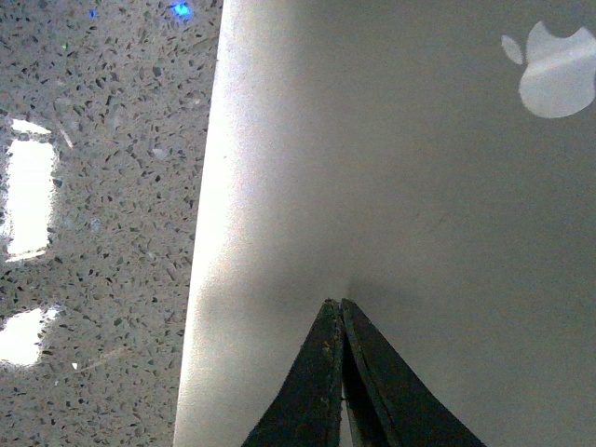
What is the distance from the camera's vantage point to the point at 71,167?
119 millimetres

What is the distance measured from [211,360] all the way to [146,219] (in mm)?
52

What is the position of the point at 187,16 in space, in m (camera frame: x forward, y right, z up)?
(0.116, -0.035, 0.067)

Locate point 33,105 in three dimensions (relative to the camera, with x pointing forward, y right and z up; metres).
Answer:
(0.115, -0.083, 0.039)

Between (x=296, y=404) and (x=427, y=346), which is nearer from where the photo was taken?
(x=296, y=404)

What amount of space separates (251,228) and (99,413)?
0.088 meters

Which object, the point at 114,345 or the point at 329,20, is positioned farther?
the point at 114,345

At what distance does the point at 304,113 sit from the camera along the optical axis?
0.106m

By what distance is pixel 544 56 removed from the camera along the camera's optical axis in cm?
10.7

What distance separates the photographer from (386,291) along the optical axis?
0.360 feet

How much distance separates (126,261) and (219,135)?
53 mm

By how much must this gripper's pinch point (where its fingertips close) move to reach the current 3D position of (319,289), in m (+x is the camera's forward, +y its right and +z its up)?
(0.010, -0.002, 0.004)

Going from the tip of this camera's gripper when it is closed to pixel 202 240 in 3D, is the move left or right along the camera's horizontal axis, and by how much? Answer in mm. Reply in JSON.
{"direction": "left", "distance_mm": 39}

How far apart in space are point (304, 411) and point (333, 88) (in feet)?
0.270

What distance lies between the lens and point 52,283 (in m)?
0.122

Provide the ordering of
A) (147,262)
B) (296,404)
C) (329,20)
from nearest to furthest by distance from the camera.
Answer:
1. (296,404)
2. (329,20)
3. (147,262)

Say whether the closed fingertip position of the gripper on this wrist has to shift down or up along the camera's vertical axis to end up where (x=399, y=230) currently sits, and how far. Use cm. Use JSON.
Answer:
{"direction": "up", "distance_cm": 2.2}

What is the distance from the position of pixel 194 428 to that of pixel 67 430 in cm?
4.5

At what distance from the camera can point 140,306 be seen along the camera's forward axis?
126mm

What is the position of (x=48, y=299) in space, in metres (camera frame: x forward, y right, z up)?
(0.123, -0.084, -0.024)

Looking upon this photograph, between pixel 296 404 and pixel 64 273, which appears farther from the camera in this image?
pixel 64 273

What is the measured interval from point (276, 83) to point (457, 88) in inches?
2.05

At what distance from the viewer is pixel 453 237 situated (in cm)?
10.9

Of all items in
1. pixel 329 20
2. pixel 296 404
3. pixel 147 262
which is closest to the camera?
pixel 296 404

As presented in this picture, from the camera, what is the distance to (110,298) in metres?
0.125

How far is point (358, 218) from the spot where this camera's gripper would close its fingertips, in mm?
28

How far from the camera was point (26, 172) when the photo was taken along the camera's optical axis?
0.117 metres
